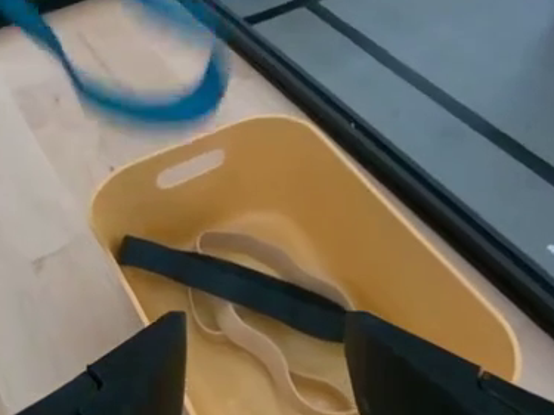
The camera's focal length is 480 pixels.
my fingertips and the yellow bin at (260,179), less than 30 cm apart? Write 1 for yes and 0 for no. 1
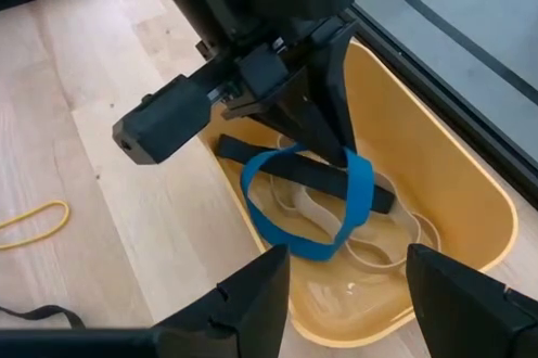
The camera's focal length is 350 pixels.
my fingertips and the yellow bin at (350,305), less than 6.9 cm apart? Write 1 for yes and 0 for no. 0
